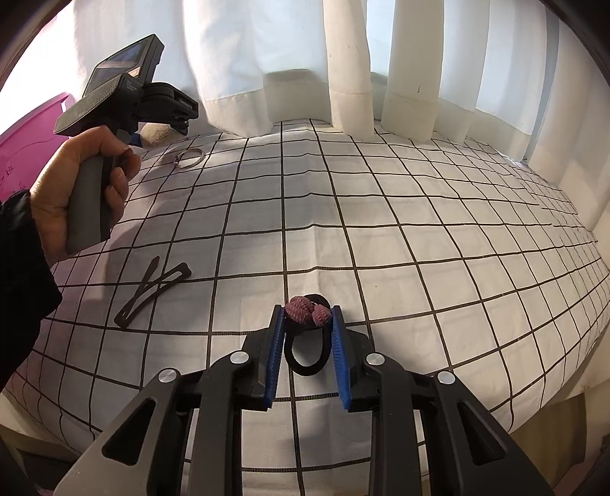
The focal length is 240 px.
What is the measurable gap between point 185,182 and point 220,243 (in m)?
0.113

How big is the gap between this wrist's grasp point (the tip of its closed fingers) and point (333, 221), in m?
0.094

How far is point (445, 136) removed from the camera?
31.1cm

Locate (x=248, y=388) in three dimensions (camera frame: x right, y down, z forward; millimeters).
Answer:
(-19, 41, 66)

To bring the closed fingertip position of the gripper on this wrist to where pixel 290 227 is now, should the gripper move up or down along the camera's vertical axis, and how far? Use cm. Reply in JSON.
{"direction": "up", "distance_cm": 6.2}

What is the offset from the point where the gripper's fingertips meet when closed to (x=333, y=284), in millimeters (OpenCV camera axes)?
(17, -21, 25)

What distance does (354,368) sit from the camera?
0.238ft

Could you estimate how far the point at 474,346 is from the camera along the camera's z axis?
124 mm

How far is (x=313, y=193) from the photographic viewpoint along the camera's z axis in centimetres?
21.2

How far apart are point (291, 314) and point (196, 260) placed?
0.306ft

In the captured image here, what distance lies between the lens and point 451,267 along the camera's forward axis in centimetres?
16.4

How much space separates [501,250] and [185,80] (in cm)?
47.3

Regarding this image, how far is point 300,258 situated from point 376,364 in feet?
0.342

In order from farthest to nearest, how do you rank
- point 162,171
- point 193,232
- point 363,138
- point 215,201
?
point 363,138
point 162,171
point 215,201
point 193,232

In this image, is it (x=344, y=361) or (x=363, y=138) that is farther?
(x=363, y=138)

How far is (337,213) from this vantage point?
19.6cm

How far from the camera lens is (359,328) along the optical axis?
136 millimetres

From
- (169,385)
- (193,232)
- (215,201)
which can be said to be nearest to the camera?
(169,385)

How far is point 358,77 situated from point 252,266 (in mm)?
245

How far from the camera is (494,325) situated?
13.2 centimetres

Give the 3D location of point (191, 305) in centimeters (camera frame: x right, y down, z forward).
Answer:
(-7.6, 3.1, 14.2)

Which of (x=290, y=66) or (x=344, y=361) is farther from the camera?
(x=290, y=66)

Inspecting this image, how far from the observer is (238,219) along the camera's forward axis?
19.0 cm

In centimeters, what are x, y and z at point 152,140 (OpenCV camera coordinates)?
(-20.5, -15.9, 23.6)

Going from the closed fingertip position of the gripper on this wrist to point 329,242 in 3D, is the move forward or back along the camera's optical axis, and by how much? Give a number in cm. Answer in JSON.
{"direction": "forward", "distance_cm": 4.7}

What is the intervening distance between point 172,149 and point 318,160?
0.222 meters

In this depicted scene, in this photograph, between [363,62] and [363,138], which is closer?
[363,62]
